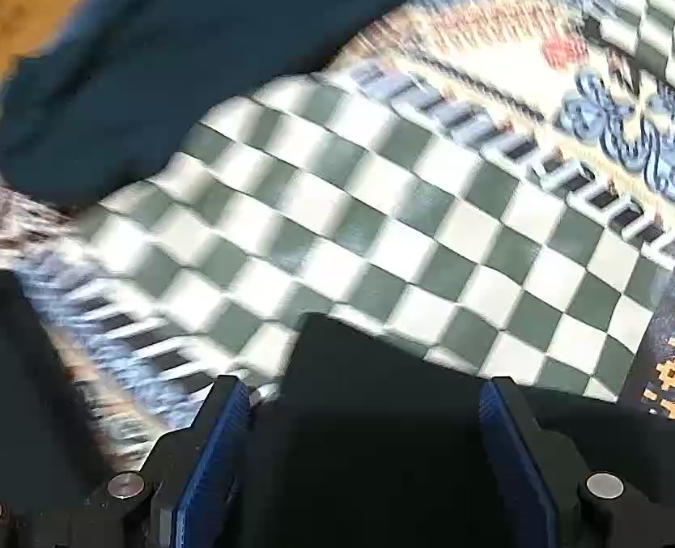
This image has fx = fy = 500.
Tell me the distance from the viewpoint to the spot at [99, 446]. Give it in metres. 0.119
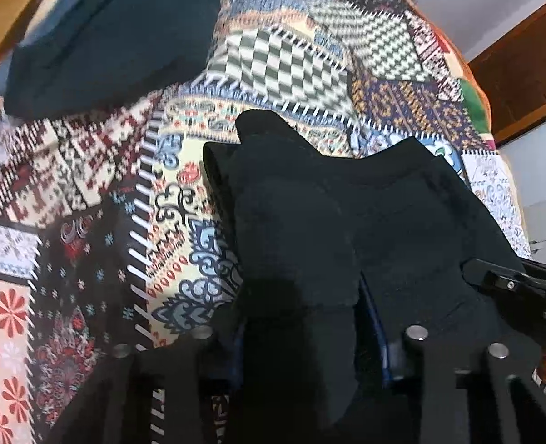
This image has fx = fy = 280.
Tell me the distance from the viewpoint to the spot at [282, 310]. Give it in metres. 0.100
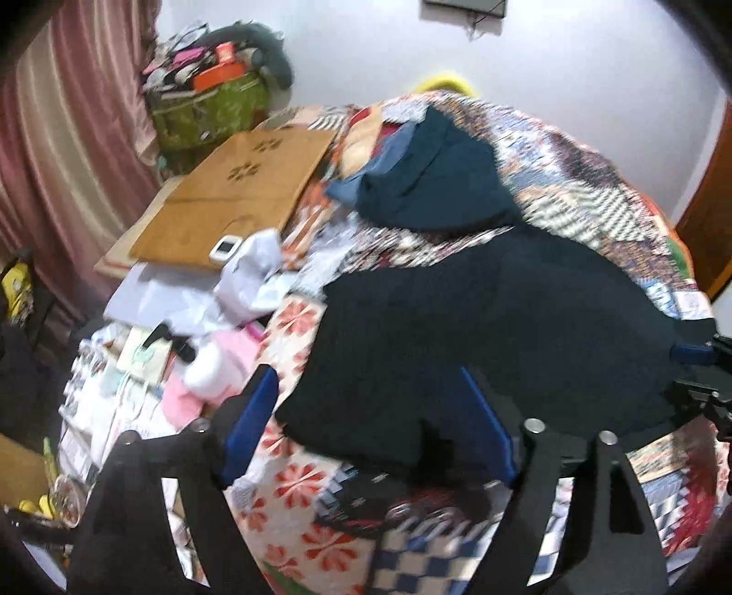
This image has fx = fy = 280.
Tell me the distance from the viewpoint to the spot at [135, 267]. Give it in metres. 0.504
